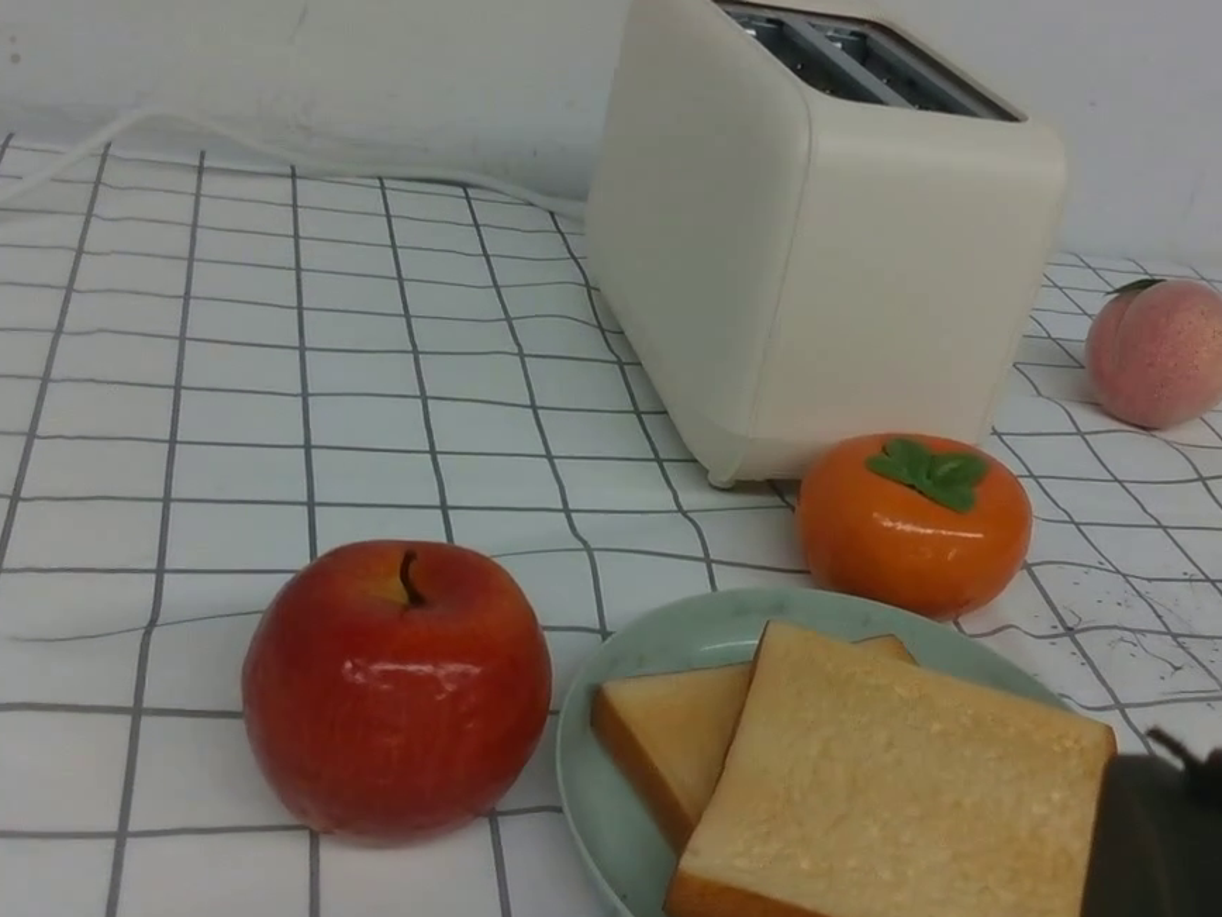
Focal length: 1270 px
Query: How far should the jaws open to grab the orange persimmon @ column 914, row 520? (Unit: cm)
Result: Looks like 8.7 cm.
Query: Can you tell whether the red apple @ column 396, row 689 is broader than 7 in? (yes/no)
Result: No.
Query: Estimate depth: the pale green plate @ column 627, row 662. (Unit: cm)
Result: Approximately 41.1 cm.
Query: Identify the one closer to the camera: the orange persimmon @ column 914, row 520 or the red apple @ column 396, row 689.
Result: The red apple is closest.
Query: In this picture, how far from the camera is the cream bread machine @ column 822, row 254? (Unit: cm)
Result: 44.9 cm.
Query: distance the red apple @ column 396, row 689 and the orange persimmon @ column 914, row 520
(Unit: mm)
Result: Roughly 213 mm in a straight line.
